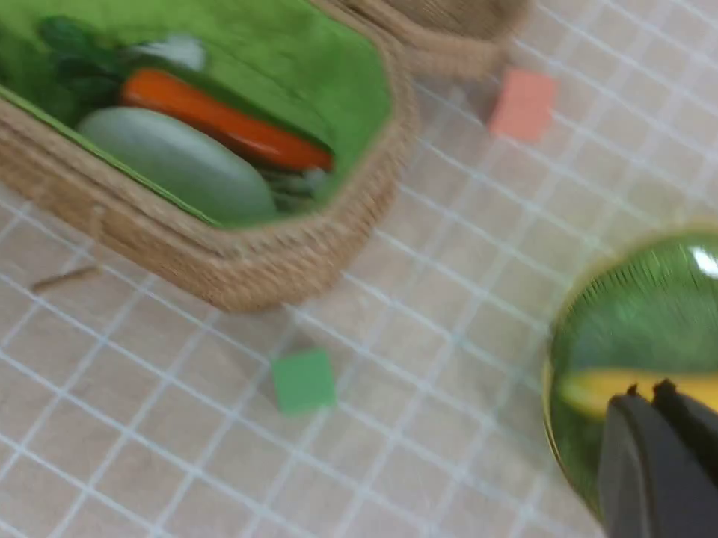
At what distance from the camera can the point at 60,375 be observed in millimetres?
428

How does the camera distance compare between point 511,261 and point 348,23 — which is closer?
point 348,23

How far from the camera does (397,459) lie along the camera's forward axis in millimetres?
428

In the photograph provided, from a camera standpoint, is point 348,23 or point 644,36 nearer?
point 348,23

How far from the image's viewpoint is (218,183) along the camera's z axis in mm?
412

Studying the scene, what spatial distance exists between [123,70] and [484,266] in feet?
0.892

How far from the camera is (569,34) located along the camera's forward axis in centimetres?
54.4

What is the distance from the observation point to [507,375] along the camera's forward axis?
45.1 cm

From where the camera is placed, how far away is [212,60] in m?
0.458

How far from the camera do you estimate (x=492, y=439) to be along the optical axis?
1.433 ft

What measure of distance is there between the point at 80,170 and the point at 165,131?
0.086 metres

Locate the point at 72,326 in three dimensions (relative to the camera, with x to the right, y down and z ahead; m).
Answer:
(-0.181, 0.036, 0.438)

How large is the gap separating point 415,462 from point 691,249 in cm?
23.3

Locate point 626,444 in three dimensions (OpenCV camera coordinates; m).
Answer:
(0.037, 0.024, 0.091)

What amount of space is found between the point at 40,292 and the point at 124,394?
0.086m

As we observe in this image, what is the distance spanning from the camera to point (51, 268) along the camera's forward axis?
448 millimetres

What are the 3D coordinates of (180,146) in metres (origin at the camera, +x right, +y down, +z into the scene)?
(-0.106, -0.073, 0.411)

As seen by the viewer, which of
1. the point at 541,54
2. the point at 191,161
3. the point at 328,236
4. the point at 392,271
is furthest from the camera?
the point at 541,54

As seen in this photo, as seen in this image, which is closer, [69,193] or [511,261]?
[69,193]

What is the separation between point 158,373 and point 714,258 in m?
0.375

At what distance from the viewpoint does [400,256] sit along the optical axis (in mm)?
471

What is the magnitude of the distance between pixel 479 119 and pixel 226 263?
0.867 ft

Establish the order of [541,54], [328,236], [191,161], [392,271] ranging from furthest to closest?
[541,54] → [392,271] → [191,161] → [328,236]
